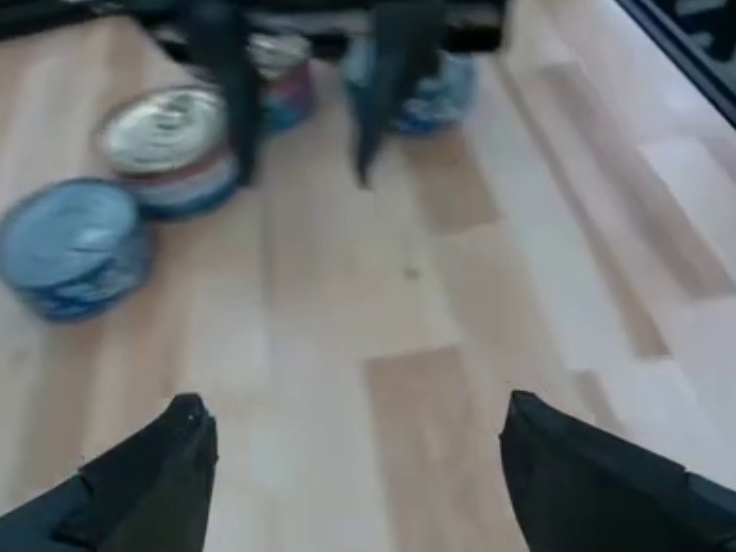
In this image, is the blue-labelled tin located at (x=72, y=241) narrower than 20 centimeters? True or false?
True.

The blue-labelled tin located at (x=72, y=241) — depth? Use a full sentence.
The blue-labelled tin located at (x=72, y=241) has a depth from the camera of 33.2 centimeters.

